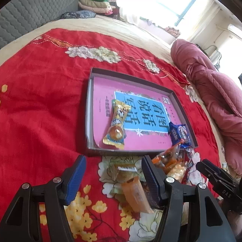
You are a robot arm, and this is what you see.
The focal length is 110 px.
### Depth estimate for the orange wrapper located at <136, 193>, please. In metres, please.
0.14 m

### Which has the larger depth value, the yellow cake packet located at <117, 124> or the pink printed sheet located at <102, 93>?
the pink printed sheet

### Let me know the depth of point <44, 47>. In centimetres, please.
29 cm

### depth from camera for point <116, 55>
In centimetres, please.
41 cm

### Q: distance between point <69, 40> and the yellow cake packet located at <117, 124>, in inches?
17 in

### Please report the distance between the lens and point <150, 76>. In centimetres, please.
42 cm

